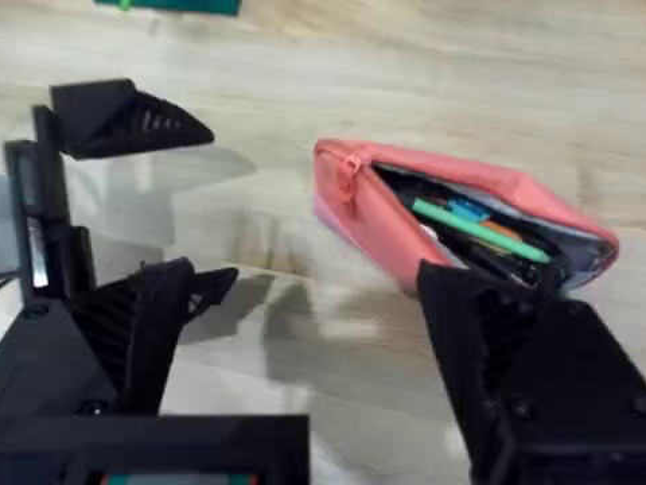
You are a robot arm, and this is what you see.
Check: the bag @ (458, 231) nearer than 90cm to camera? (yes/no)
Yes.
Depth to pixel (517, 209), please. Use centimeters.
About 34.7cm.
What's the z-distance of pixel (504, 81) from the camera (centimeters)?
About 44.1cm.
Using depth, how far is pixel (370, 249) from the bag @ (458, 231) (centimeters)?
About 6.9cm.
how far away is pixel (517, 209) from pixel (84, 38)
Use centimeters.
About 45.7cm.
